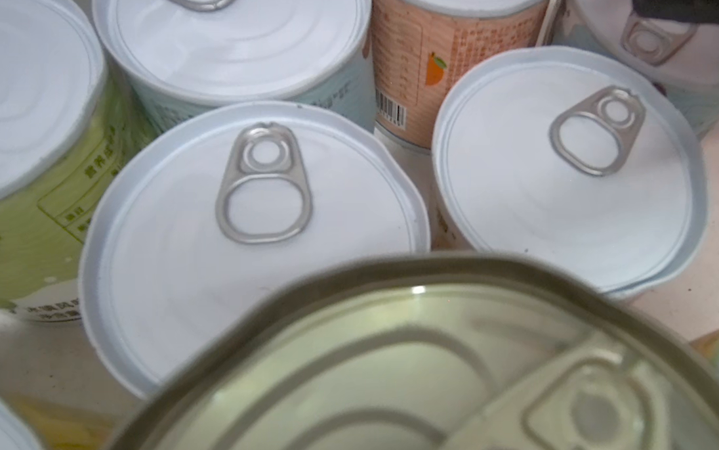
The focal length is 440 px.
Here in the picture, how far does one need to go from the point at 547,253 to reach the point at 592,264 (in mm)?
11

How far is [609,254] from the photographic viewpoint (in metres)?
0.101

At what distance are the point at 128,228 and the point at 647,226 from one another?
0.408ft

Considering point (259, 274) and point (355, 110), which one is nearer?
point (259, 274)

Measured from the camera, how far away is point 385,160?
115mm

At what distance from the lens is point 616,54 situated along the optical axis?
0.426 feet

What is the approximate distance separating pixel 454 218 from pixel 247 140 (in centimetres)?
5.5

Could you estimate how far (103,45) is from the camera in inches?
5.33

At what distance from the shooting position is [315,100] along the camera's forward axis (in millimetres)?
133

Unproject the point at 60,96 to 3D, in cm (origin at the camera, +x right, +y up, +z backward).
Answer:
(-7.2, 2.8, -12.8)

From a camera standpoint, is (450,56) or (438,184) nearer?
(438,184)

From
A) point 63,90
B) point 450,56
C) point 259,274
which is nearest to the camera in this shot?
point 259,274

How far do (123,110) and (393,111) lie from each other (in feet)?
0.295

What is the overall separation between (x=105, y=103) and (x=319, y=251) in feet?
0.226

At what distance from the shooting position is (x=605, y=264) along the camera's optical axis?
0.327ft

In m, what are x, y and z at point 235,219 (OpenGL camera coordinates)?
(-0.028, 0.000, -0.109)

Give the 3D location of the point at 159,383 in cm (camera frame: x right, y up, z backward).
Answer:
(-3.8, -3.0, -9.1)

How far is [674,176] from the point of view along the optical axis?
110 mm

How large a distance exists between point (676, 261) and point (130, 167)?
134 mm

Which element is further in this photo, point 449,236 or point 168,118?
point 168,118

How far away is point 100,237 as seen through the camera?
108mm

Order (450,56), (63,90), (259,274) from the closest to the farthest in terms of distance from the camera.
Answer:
(259,274) < (63,90) < (450,56)

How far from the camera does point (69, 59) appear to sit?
0.133 m
